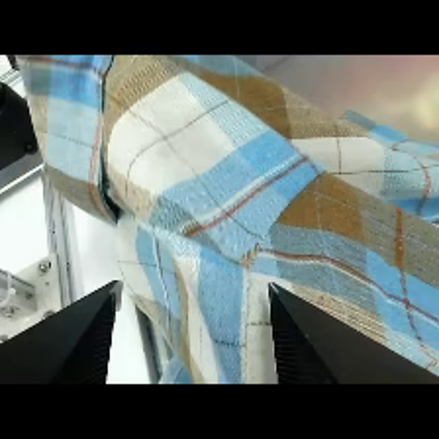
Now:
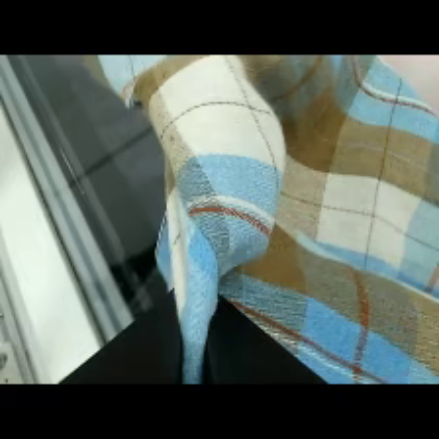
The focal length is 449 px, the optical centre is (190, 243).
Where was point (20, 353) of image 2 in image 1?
[62, 263]
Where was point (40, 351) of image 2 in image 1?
[80, 263]
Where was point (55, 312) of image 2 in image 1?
[97, 231]
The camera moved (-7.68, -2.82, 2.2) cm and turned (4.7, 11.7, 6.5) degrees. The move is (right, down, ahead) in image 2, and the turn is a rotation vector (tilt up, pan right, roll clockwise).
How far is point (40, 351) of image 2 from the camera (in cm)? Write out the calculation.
Match in image 1: (80, 263)
Lens distortion: small
Without the rotation = (80, 263) rotated by (-4.7, -11.7, -6.5) degrees = (-20, 322)
Shift in x = -20 − 40 = -60 px
Pixels from centre = -20 − 190 = -210 px
Depth = (focal length × move right − pixels from centre × move ahead) ÷ shift = (449 × (-7.68) − (-210) × 2.2) ÷ (-60) = (-3448.32 − (-462)) ÷ (-60) = -2986.32 ÷ (-60) = 49.8 cm
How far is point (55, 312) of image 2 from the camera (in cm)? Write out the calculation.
Match in image 1: (97, 231)
Lens distortion: small
Without the rotation = (97, 231) rotated by (-4.7, -11.7, -6.5) degrees = (-3, 285)
Shift in x = -3 − 55 = -58 px
Pixels from centre = -3 − 190 = -193 px
Depth = (focal length × move right − pixels from centre × move ahead) ÷ shift = (449 × (-7.68) − (-193) × 2.2) ÷ (-58) = (-3448.32 − (-424.6)) ÷ (-58) = -3023.72 ÷ (-58) = 52.1 cm
